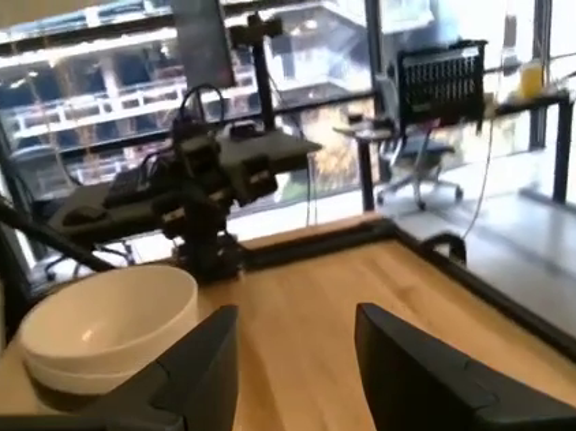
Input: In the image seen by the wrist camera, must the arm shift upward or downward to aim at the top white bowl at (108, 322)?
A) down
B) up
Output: A
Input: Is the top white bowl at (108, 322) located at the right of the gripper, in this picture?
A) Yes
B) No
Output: B
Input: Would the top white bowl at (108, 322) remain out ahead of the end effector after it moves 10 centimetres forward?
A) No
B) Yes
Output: B
